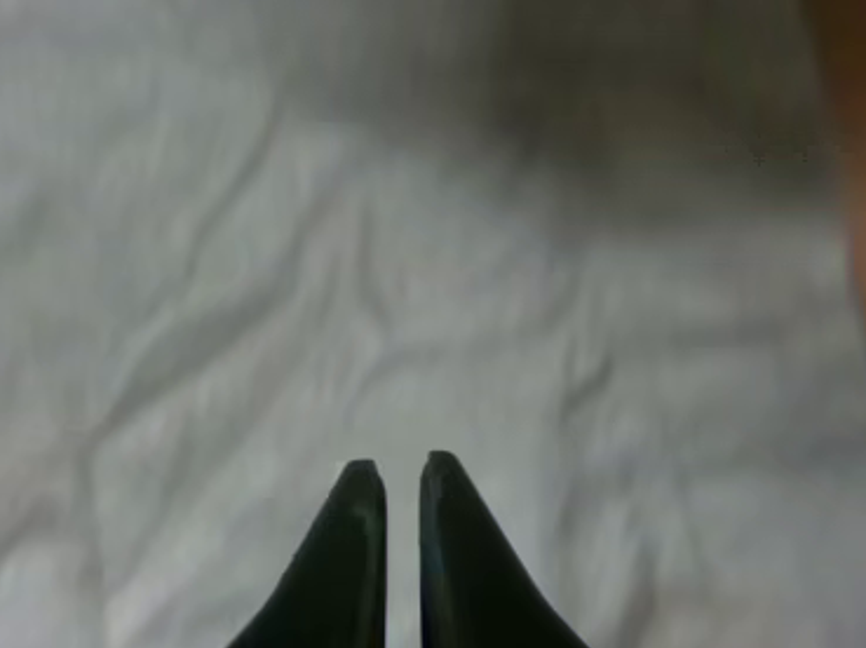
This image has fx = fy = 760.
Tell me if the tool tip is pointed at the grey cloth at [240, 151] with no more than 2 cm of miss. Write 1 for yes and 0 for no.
0

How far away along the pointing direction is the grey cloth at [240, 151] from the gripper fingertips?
That'd be 12 cm.

